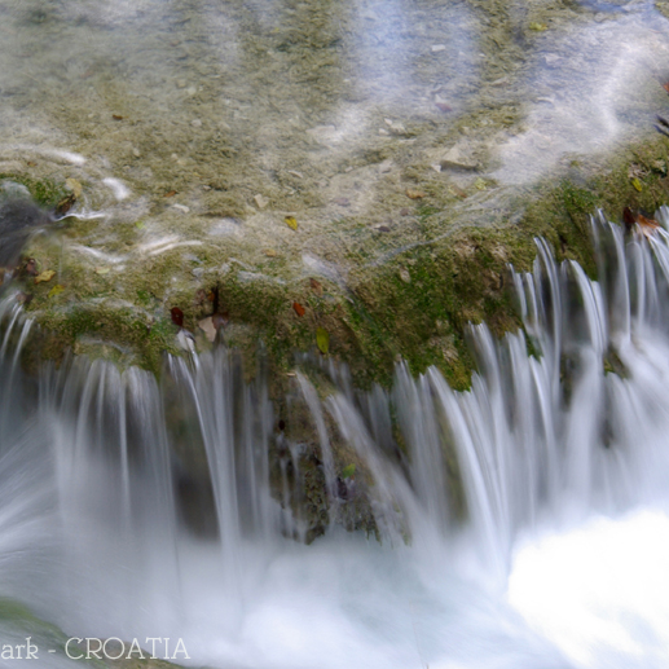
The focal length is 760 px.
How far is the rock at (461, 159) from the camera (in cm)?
435.5
